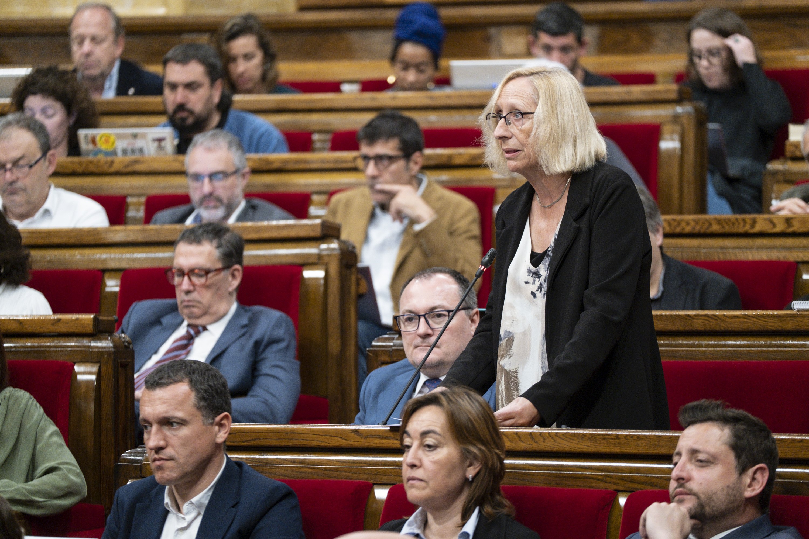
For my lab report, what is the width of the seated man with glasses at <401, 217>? about 1.5 ft
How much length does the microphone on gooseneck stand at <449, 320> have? about 1.4 ft
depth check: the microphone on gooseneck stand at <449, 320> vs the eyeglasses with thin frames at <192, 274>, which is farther the eyeglasses with thin frames
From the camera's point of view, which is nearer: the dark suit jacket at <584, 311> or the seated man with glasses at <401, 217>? the dark suit jacket
